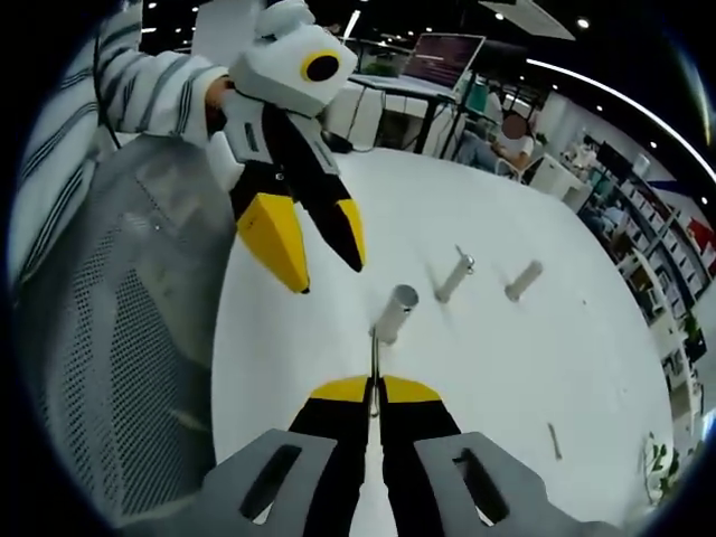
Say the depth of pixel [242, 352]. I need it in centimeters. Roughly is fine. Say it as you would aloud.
seventeen centimetres
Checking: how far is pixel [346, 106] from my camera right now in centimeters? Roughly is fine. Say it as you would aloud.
one hundred sixty-three centimetres
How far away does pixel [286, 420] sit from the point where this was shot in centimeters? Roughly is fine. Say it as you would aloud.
fifteen centimetres
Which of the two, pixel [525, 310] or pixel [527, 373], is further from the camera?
pixel [525, 310]
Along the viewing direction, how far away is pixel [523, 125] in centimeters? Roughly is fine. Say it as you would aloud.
one hundred forty-one centimetres
